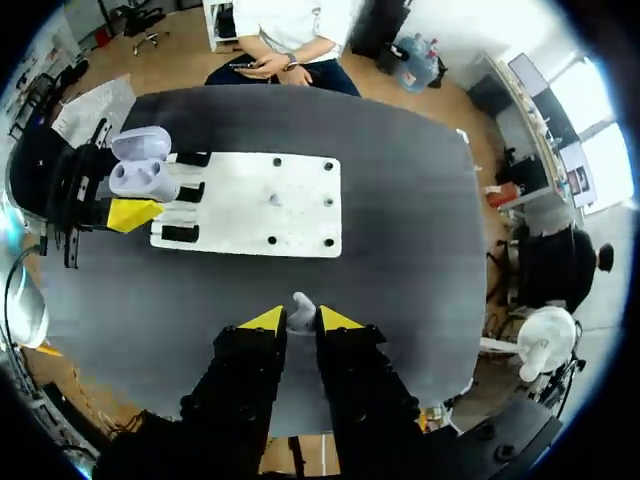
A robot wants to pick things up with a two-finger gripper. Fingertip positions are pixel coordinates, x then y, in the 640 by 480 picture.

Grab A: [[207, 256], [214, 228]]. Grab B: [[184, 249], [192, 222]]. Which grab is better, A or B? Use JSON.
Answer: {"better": "B", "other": "slips"}

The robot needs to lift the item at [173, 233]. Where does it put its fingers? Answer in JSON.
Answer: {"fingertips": [[184, 250], [186, 221]]}

